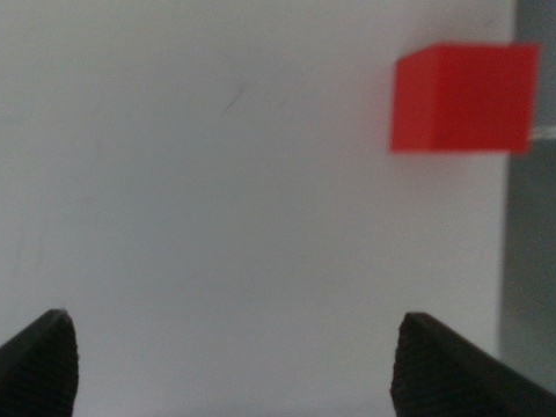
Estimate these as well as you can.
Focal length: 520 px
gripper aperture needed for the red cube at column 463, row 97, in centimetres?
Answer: 7.2
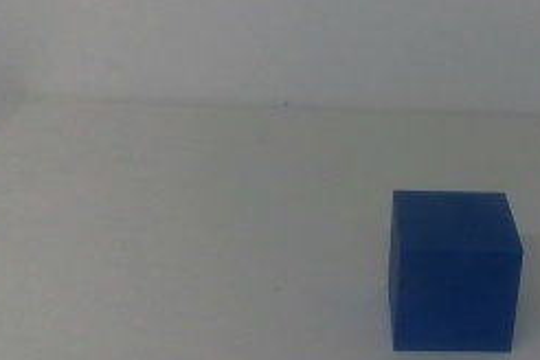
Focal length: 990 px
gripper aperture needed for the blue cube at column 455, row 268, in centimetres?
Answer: 5.2
